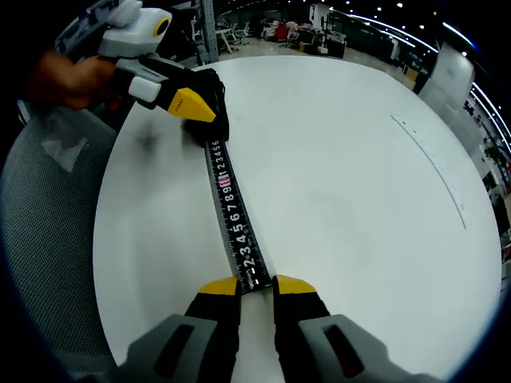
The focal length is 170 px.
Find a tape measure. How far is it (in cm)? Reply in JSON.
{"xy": [240, 242], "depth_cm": 12.8}
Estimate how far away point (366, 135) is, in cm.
21.6
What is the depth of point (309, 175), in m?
0.176
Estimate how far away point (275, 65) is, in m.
0.379
